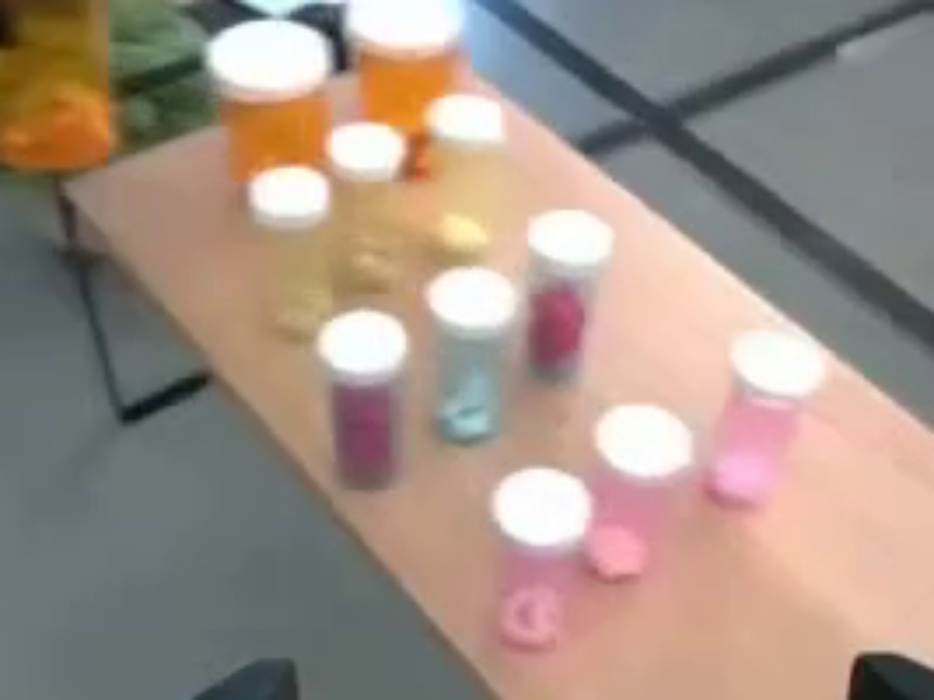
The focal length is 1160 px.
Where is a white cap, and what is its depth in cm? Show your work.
Location: (264, 57)
Edge pixels: (208, 61), (330, 61)
Apparent span = 330 − 208 = 122 px
Physical span ≈ 4.6 cm
Depth = focal length × physical span ÷ apparent span = 1160 × 4.6 ÷ 122 = 43.7 cm
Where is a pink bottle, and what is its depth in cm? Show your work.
Location: (774, 358)
Edge pixels: (748, 505), (784, 330)
Apparent span = √((784 − 748)² + (505 − 330)²) = 179 px
Physical span ≈ 6.1 cm
Depth = focal length × physical span ÷ apparent span = 1160 × 6.1 ÷ 179 = 39.5 cm
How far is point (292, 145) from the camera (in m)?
0.442
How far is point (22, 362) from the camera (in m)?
0.628
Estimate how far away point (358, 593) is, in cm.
55.0
